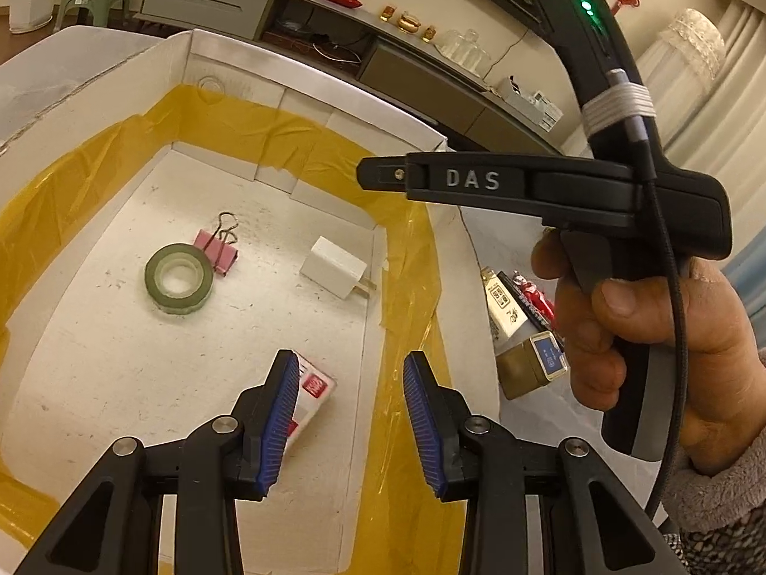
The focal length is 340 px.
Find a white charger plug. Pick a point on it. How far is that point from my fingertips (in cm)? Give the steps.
Where the fingertips would meet: pixel (349, 360), depth ≈ 13.1 cm
White charger plug: pixel (333, 266), depth ≈ 24.9 cm
Forward = object depth − fingertip depth = 24.9 − 13.1 = 11.8 cm
Right of the fingertips ≈ -1.2 cm
Down from the fingertips ≈ -3.8 cm
Distance = √(forward² + right² + down²) = √(11.8² + (-1.2)² + (-3.8)²) = 12.5 cm
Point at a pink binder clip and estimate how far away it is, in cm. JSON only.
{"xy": [218, 250], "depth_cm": 23.2}
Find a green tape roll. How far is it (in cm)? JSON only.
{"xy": [178, 278], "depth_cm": 20.8}
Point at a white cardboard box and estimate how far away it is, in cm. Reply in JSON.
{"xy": [316, 76], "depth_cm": 22.3}
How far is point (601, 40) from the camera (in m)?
0.071
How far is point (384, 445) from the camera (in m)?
0.176
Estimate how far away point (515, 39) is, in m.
1.363
